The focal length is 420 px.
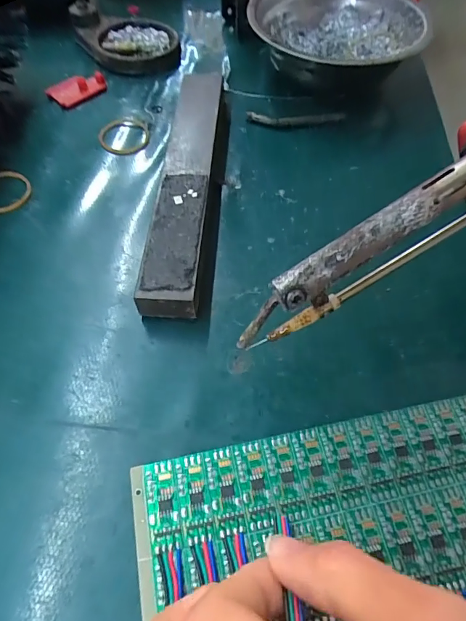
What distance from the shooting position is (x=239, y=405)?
185mm

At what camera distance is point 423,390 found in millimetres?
190

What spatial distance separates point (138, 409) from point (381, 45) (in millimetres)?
326

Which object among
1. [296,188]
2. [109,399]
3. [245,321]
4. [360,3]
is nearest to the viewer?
[109,399]

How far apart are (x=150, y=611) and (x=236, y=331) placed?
115 millimetres

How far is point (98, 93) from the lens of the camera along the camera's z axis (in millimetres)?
316

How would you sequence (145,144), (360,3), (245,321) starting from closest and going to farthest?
(245,321) < (145,144) < (360,3)

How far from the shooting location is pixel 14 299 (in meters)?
0.217

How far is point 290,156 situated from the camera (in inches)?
10.55

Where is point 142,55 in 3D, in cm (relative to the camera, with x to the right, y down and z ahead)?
(-7.2, -20.4, 33.2)

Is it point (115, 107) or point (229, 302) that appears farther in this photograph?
point (115, 107)

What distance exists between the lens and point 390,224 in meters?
0.145

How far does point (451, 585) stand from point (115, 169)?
26.8cm

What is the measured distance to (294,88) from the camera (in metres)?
0.302

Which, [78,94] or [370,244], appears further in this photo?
[78,94]

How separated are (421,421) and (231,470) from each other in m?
0.083

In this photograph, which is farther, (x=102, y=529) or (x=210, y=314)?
(x=210, y=314)

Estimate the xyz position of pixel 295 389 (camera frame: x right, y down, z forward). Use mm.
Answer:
(29, 36, 189)

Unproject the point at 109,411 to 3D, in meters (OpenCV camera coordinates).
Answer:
(-0.054, 0.044, 0.181)

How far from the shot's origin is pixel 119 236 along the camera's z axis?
0.772 ft

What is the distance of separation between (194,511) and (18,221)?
188 mm

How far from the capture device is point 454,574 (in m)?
0.149

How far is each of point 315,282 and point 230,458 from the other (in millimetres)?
79
